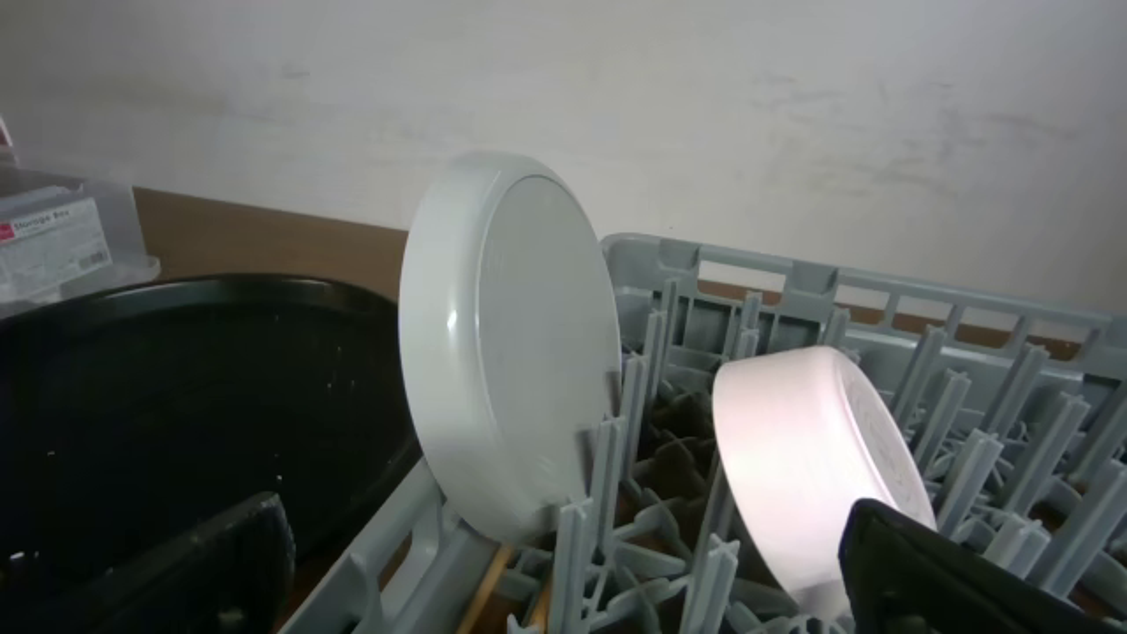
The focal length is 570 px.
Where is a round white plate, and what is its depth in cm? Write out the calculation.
Position in the image: (506, 293)
Edges: (509, 155), (509, 541)
Size in the image = 541 − 155 = 386 px
Physical size ≈ 15.2 cm
Depth = focal length × physical size ÷ size in the image = 570 × 15.2 ÷ 386 = 22.4 cm
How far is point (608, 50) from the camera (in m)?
0.546
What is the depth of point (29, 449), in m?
0.340
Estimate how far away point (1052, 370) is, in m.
0.360
